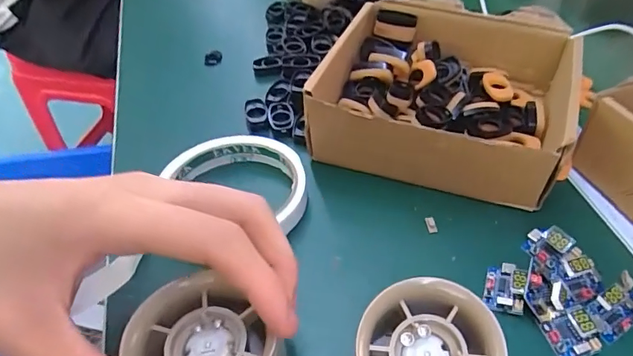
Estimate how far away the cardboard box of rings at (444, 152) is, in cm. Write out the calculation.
Edges: (308, 79), (576, 142)
Actual span ≈ 20.0 cm
Span in the image = √((576 − 308)² + (142 − 79)²) = 275 px
Focal length ≈ 450 px
Depth = focal length × actual span / span in the image = 450 × 20.0 / 275 = 32.7 cm
